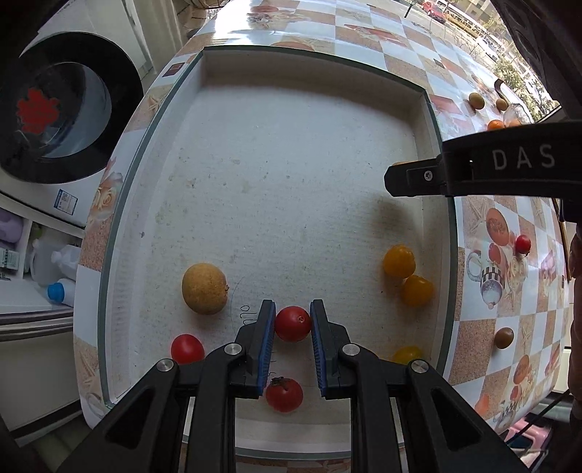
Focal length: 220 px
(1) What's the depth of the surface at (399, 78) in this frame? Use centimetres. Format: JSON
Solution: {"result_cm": 14.1}
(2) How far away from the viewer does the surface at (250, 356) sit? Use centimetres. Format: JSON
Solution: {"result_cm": 7.3}
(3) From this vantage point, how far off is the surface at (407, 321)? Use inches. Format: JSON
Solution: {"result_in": 5.4}
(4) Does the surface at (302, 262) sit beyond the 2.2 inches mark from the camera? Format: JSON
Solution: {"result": true}
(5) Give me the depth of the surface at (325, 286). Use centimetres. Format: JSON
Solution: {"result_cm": 13.6}
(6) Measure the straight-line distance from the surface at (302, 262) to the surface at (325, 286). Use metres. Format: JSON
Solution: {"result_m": 0.020}
